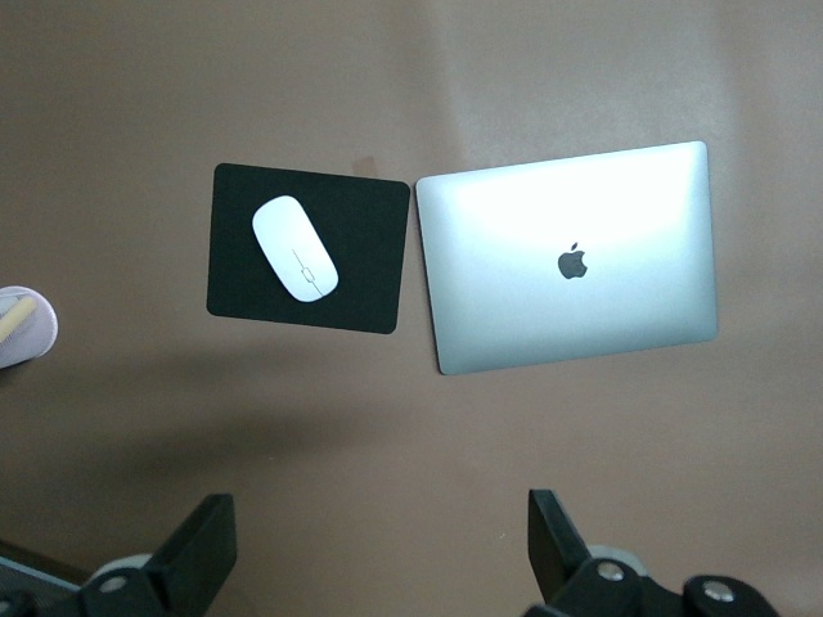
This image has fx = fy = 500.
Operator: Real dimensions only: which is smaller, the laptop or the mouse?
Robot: The mouse
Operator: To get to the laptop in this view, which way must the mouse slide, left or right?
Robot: Right
